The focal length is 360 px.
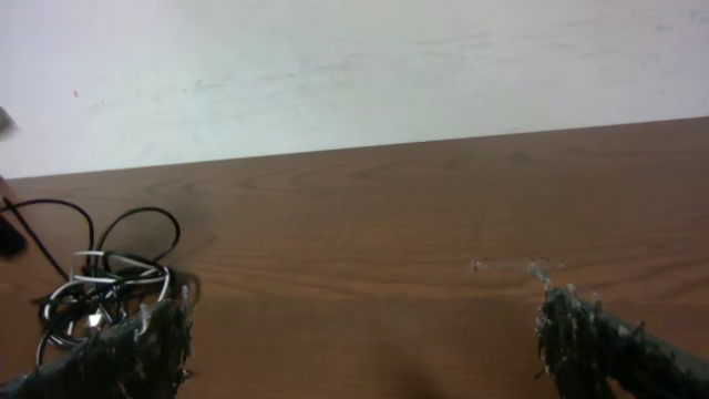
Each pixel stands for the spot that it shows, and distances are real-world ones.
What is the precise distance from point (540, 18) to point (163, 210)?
0.61 meters

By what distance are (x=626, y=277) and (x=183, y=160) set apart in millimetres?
729

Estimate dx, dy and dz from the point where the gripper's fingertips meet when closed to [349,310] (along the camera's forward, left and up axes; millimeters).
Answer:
(225, 1, -66)

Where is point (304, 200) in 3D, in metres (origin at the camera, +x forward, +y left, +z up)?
(0.502, 0.065, -0.003)

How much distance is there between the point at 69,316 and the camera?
347 millimetres

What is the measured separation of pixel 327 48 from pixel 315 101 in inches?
3.49

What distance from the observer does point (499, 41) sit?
512 millimetres

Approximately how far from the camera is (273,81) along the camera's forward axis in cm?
60.8

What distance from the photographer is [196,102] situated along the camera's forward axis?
0.66 meters

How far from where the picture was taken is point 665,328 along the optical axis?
25.5 cm

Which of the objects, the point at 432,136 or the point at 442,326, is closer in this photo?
the point at 442,326

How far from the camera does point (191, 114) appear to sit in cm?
67.0

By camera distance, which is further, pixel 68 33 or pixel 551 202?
pixel 68 33

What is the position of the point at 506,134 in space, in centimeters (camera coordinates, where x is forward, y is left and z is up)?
(57.3, -24.9, 10.1)

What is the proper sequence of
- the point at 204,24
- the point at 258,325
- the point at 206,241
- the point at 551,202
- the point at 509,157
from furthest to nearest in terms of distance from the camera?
the point at 204,24
the point at 509,157
the point at 206,241
the point at 551,202
the point at 258,325

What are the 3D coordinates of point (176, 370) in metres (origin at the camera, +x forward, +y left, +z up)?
(0.092, 0.045, -0.044)

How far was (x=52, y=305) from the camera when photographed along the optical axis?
1.153ft

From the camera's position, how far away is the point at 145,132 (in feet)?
2.33

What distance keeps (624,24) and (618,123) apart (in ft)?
0.46

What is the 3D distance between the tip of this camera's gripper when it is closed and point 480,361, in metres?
0.20

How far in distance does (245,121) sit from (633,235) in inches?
23.13

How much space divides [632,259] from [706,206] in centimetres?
12.3

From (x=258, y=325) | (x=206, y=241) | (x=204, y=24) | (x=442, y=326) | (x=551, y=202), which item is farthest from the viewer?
(x=204, y=24)

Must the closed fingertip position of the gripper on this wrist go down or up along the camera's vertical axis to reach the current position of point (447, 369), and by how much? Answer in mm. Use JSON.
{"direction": "down", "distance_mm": 89}

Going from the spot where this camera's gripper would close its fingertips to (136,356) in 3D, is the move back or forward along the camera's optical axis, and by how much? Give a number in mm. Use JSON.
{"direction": "back", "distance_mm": 21}

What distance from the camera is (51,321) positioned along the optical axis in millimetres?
338

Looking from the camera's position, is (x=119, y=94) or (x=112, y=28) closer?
(x=112, y=28)
